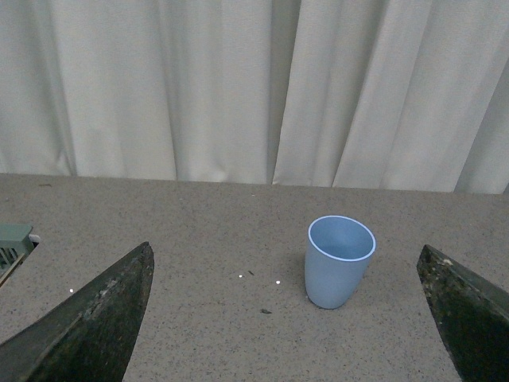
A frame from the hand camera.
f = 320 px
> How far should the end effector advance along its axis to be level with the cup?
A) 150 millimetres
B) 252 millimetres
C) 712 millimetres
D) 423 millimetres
B
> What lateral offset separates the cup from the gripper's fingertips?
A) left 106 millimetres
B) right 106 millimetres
B
